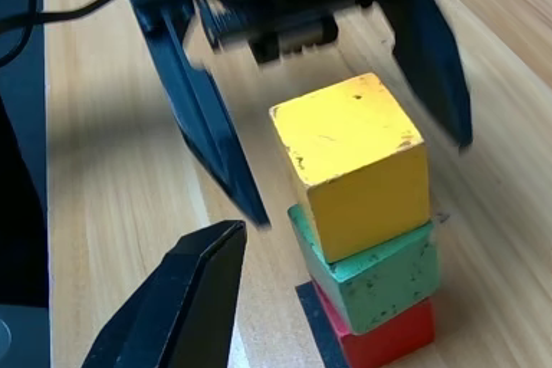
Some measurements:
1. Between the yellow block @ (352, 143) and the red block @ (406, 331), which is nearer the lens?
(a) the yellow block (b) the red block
a
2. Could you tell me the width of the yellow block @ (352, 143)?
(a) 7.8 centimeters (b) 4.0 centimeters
b
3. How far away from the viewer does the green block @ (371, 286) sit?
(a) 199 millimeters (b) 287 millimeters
a
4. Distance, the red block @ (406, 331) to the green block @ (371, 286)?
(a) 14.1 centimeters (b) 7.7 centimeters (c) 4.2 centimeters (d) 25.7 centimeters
c
